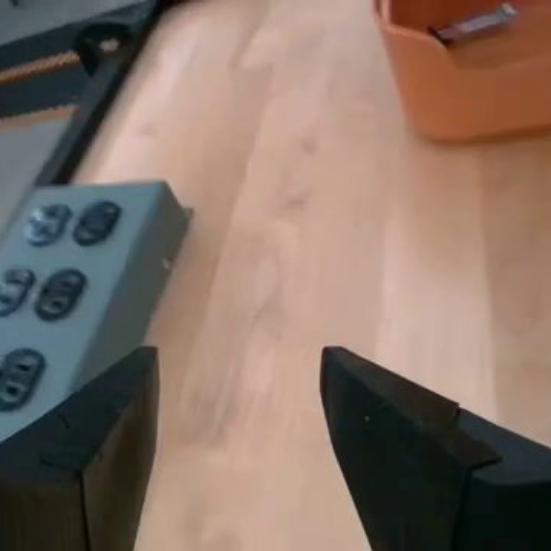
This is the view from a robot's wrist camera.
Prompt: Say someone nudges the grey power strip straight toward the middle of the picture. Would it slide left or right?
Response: right

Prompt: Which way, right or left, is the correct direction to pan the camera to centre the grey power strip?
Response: left

